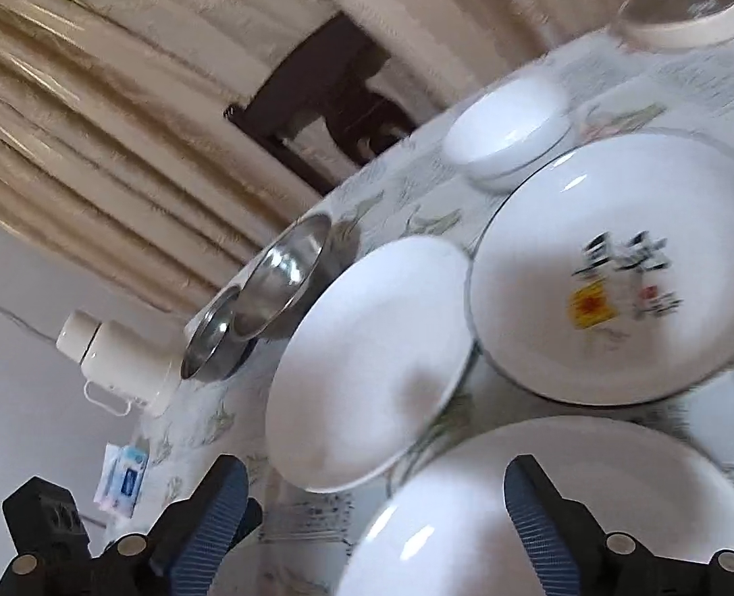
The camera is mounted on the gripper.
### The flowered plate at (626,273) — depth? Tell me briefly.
I'd estimate 7.3 inches.

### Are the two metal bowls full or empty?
They look empty.

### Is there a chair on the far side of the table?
Yes, a dark one.

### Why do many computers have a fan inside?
The fan moves air through the computer to carry heat away from its parts.

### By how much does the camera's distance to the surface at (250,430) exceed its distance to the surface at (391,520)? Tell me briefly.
Estimated 8.3 inches.

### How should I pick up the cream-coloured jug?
Hold it by its handle and keep it upright.

